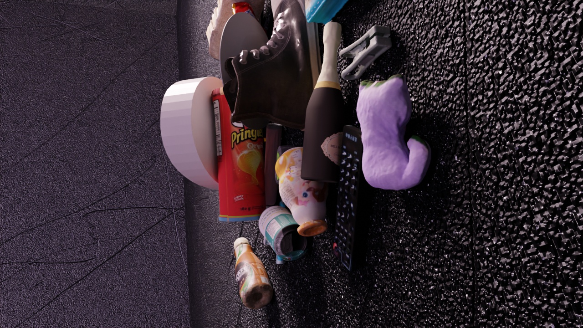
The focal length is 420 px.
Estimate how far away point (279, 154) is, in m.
0.605
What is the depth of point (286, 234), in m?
0.593
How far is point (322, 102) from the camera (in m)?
0.458
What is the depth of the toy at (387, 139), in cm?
36.3
